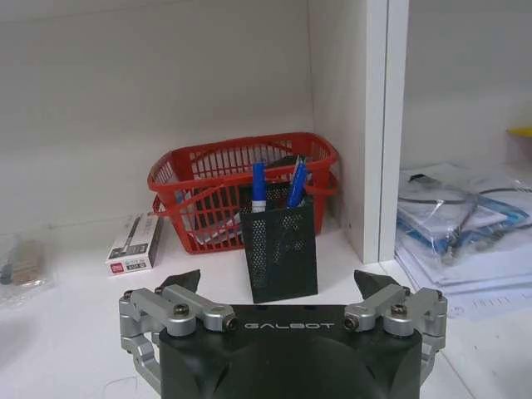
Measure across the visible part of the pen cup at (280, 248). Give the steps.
Physical size: about 12.9 cm
Edges: (273, 183), (286, 298)
Size in pixels = sqrt((286 - 273)^2 + (298 - 183)^2) = 116 px
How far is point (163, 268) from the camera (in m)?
0.435
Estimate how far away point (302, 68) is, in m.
0.515
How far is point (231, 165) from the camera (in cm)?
56.1
